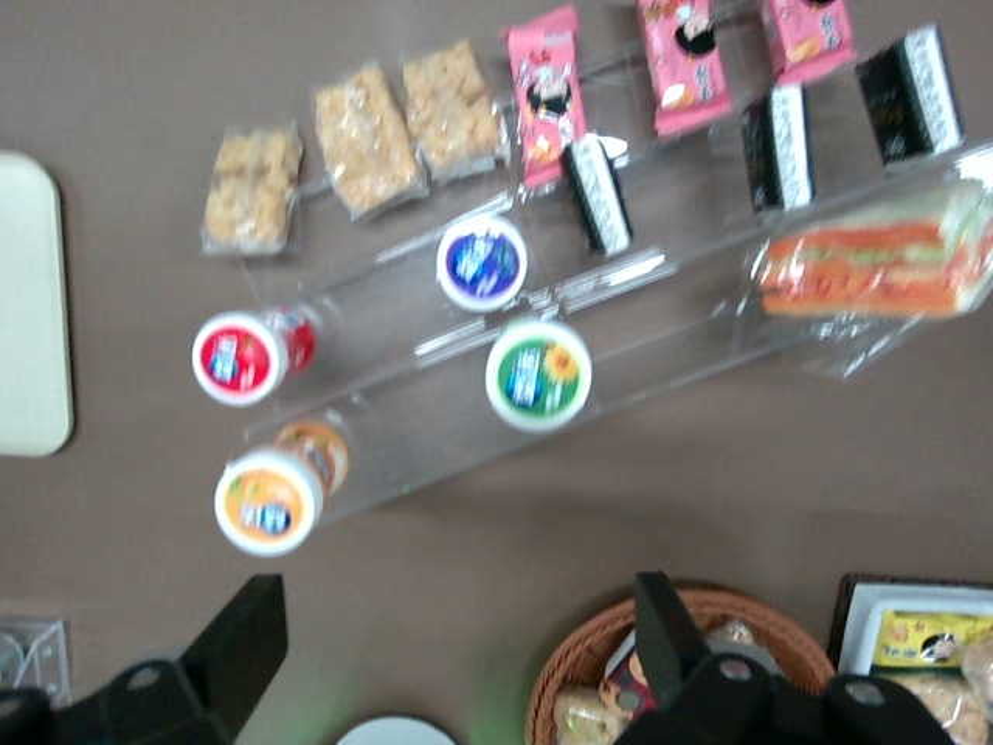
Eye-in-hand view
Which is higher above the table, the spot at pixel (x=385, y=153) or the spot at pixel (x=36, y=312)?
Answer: the spot at pixel (x=385, y=153)
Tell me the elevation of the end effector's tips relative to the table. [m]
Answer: 0.393 m
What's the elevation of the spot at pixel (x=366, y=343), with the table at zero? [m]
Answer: 0.000 m
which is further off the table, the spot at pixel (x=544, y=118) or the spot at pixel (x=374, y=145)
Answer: the spot at pixel (x=544, y=118)
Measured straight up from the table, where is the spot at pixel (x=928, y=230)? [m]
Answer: 0.249 m
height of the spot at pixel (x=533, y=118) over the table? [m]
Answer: 0.066 m
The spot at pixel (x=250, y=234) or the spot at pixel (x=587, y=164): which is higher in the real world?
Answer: the spot at pixel (x=587, y=164)
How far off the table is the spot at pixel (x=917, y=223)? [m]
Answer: 0.243 m
